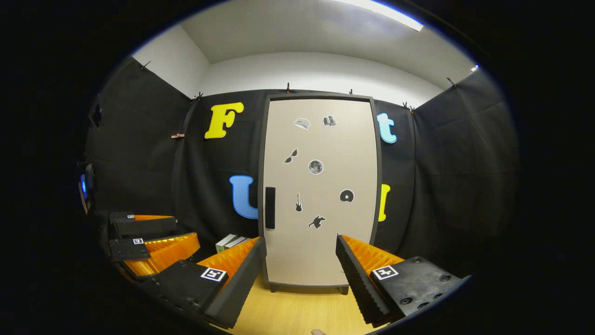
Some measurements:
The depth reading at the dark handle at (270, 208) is 16.0 inches.
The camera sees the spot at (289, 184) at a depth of 16.4 inches.
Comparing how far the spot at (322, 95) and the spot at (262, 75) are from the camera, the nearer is the spot at (322, 95).
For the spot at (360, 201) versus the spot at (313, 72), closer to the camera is the spot at (360, 201).
